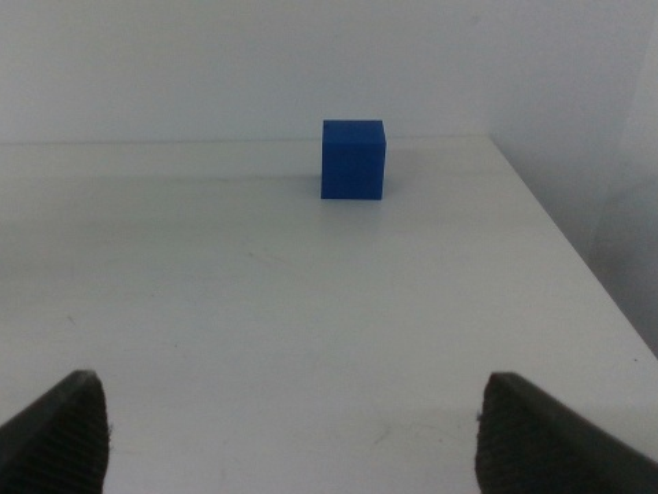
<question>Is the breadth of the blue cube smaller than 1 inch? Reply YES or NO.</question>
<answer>NO</answer>
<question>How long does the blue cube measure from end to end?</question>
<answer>Estimated 2.7 inches.</answer>
